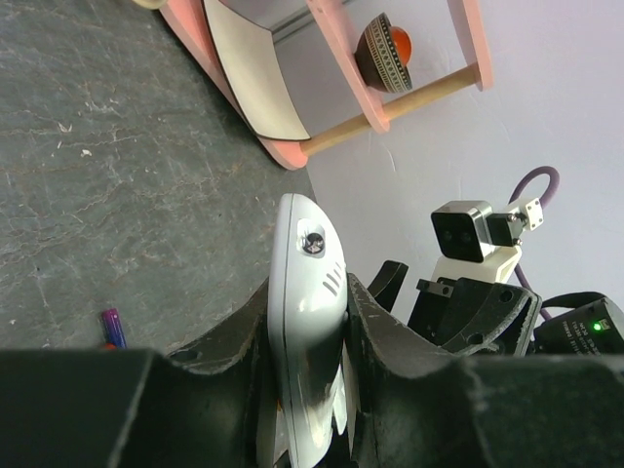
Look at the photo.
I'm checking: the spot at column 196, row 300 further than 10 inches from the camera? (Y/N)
Y
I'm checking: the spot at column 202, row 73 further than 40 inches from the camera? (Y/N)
N
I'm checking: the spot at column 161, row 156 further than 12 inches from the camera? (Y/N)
Y
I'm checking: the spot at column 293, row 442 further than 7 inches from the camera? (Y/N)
N
